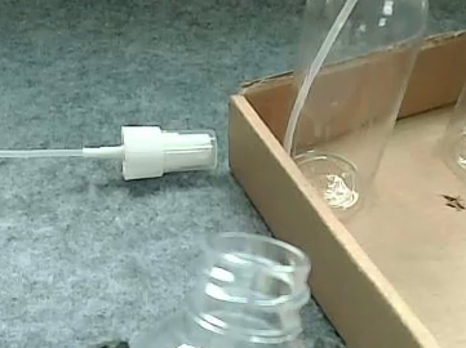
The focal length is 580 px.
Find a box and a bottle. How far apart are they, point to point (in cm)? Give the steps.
Box: pixel (433, 288), depth ≈ 22.9 cm
Bottle: pixel (367, 7), depth ≈ 18.8 cm
Offset across the image ≈ 10.1 cm
Depth offset = 22.9 - 18.8 = 4.1 cm
Distance = √(offset across the image² + depth offset²) = √(10.1² + 4.1²) = 10.9 cm
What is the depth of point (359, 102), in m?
0.210
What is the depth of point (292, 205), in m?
0.215
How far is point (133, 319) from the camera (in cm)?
21.8
